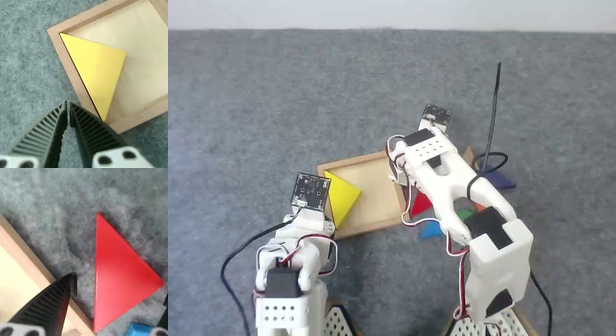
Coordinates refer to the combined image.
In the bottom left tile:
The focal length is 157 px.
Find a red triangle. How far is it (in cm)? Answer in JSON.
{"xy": [119, 277], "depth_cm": 11.1}
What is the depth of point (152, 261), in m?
0.111
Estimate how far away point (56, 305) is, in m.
0.090
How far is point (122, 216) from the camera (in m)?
0.099
